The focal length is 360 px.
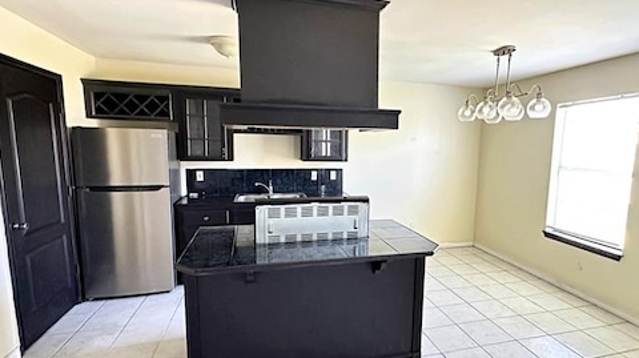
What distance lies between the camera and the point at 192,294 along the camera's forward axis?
7.08ft

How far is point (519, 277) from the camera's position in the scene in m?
3.95

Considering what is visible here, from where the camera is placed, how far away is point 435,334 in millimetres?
2784

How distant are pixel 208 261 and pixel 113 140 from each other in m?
2.05

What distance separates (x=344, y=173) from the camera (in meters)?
4.75

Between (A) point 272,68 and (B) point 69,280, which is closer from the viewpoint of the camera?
(A) point 272,68

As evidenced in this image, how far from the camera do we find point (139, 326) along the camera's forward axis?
10.2ft

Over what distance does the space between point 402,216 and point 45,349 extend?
390 cm

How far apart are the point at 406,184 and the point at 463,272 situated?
1422 mm

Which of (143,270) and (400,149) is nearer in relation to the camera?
(143,270)

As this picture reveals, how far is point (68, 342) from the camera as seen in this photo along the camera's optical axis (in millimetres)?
2905

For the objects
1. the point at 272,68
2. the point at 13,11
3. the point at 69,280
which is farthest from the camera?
the point at 69,280

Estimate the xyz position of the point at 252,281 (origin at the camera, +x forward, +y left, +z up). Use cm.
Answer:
(223, 39, -63)

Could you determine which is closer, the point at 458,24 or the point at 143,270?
the point at 458,24

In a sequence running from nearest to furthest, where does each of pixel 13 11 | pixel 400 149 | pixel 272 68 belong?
pixel 272 68 → pixel 13 11 → pixel 400 149

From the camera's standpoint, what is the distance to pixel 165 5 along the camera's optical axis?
2.42 m

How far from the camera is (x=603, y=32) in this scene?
7.87 feet

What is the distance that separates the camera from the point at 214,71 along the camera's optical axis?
4376mm

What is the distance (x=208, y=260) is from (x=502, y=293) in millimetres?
3014

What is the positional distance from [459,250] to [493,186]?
1046 mm

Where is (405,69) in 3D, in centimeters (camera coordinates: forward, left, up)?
(405, -100, 124)

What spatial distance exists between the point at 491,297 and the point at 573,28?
252 cm

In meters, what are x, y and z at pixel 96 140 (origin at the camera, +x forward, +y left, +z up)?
(3.49, 1.97, 0.34)
